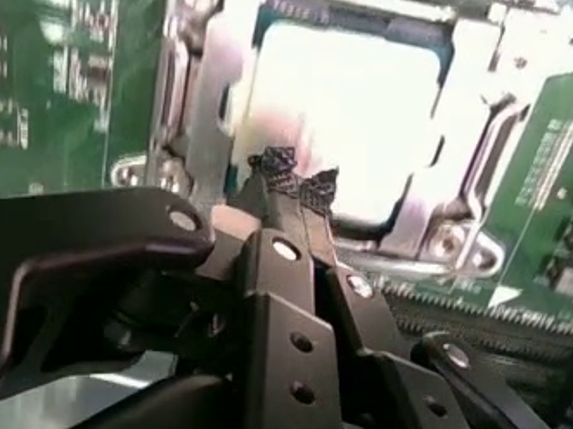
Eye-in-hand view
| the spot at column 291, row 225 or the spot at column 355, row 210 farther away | The spot at column 355, row 210. |
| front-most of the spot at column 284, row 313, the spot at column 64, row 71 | The spot at column 284, row 313. |
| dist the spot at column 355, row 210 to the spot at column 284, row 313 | 7.5 centimeters. |
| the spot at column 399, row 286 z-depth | 18.5 centimeters. |
